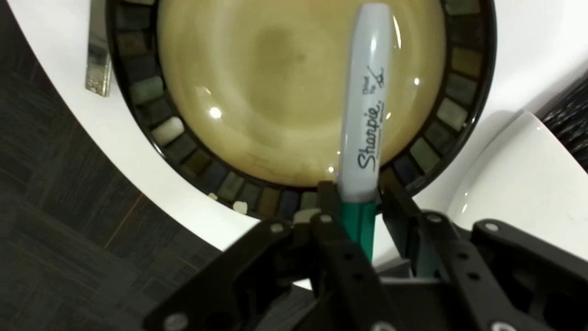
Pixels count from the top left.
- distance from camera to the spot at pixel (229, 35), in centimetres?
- 21.7 centimetres
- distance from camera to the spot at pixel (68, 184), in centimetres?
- 139.5 centimetres
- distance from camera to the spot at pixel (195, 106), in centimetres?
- 23.1 centimetres
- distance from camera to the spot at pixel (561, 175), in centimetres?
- 21.7 centimetres
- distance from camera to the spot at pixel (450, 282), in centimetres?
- 8.8 centimetres
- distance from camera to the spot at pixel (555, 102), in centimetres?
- 21.7 centimetres
